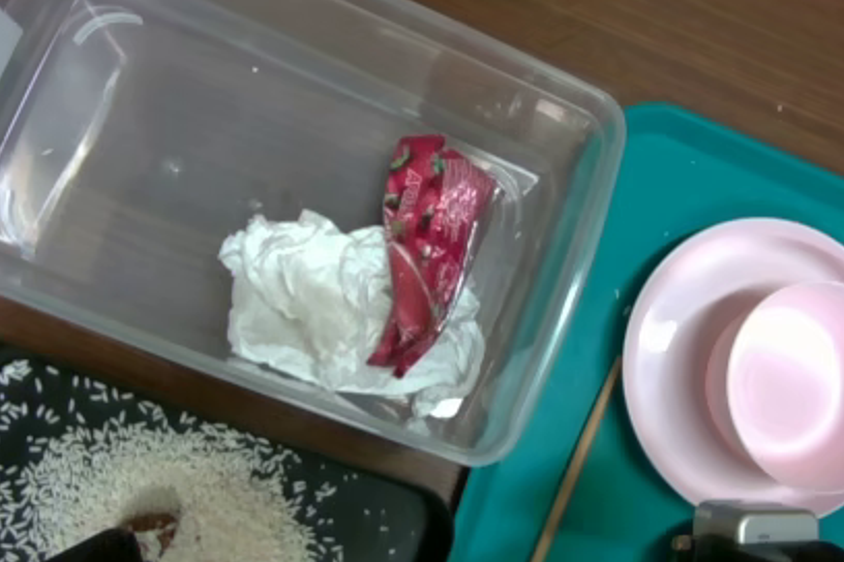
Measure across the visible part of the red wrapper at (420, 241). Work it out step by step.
Actual size: about 12.1 cm
Opposite edges: (378, 364), (451, 151)
Size in the image = sqrt((451 - 378)^2 + (364 - 151)^2) = 225 px
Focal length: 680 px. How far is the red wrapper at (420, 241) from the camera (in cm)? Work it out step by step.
Depth = focal length * actual size / size in the image = 680 * 12.1 / 225 = 36.6 cm
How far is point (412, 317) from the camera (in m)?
0.343
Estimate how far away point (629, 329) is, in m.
0.396
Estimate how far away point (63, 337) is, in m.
0.367
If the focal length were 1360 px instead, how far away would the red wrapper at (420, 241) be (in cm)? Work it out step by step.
Depth = focal length * actual size / size in the image = 1360 * 12.1 / 225 = 73.1 cm
